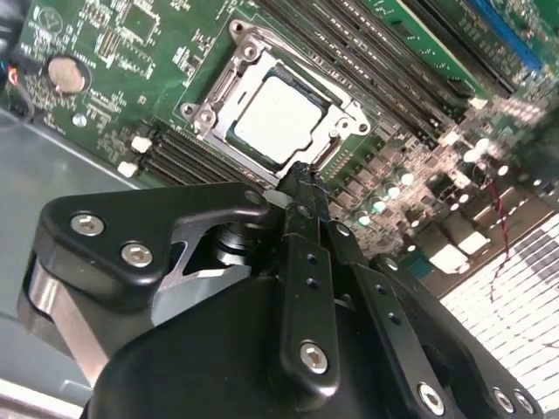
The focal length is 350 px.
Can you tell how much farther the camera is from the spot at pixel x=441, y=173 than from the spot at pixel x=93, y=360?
7 inches
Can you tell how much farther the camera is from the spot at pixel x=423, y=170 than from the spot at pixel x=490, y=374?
6 inches
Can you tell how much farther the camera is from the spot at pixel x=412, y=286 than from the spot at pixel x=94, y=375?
2 inches
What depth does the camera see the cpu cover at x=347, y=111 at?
8 inches
